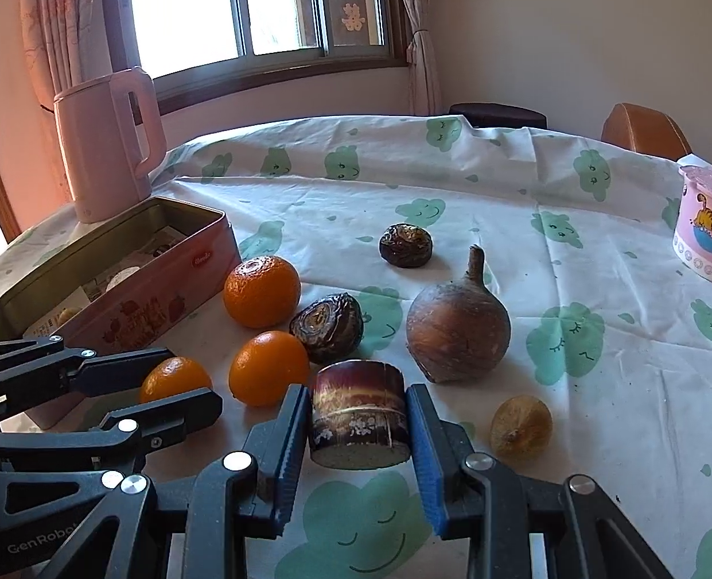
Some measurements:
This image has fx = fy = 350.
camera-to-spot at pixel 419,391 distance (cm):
11
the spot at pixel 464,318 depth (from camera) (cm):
14
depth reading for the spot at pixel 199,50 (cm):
110
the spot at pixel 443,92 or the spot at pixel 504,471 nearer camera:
spot at pixel 504,471
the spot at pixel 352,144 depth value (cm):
39
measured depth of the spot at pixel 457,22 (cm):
184
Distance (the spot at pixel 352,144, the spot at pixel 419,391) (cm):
35
